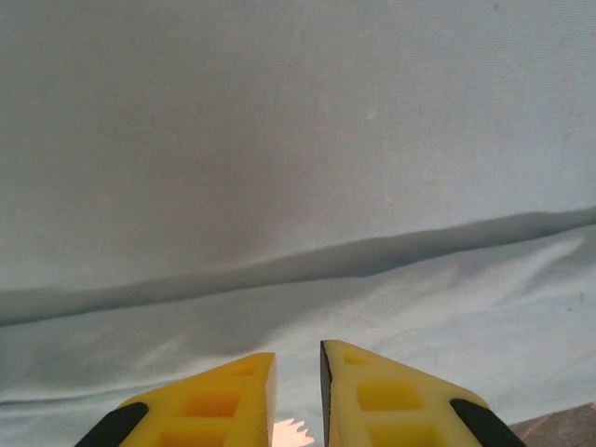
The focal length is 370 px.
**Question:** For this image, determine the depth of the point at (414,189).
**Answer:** 120mm.

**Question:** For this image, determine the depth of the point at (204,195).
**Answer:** 103mm.

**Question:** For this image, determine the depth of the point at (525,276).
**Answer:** 151mm.

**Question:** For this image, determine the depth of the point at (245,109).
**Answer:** 96mm.

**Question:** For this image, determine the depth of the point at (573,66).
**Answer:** 116mm.

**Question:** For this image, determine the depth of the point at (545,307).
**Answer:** 163mm.

